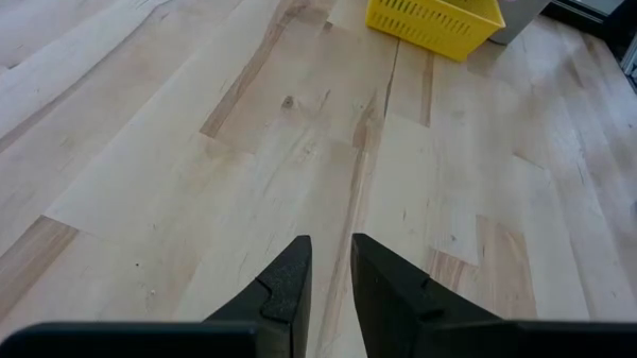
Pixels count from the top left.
the yellow tray at (447, 21) depth along approach from fingertips - 12 inches
in-plane offset from the tool axis to the yellow tray at (447, 21) - 6 inches to the right, 4 inches up
